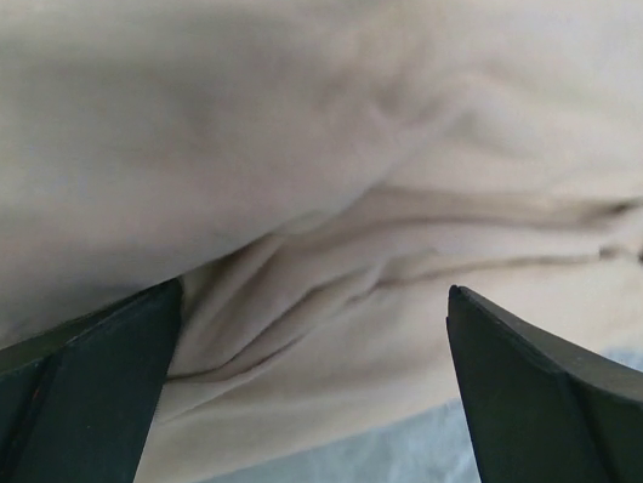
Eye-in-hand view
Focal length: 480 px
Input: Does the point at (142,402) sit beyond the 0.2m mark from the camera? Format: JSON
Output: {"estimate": false}
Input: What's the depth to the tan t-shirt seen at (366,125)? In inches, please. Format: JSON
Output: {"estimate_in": 6.7}
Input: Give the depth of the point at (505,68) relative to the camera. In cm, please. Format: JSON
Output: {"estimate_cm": 17.5}
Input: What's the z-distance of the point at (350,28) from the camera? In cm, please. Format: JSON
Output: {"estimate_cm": 15.1}
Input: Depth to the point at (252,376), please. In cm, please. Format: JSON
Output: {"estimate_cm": 17.4}
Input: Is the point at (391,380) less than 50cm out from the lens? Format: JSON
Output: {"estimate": true}
